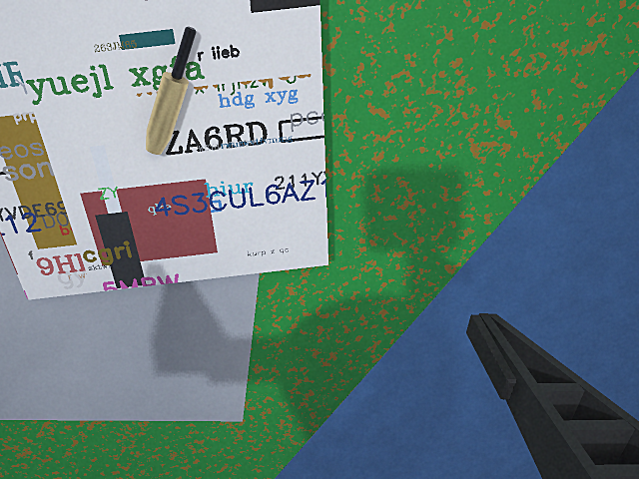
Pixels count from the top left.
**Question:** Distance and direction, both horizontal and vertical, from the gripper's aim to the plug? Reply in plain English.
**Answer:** 0.017 metres left and 0.011 metres up.

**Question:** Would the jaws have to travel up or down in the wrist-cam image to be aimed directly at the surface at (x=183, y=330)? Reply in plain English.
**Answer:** Down, in the image.

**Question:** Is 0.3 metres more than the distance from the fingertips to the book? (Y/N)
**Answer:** Y

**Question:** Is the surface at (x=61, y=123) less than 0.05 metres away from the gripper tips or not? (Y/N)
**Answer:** N

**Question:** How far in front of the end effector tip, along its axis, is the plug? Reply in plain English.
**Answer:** 0.110 metres.

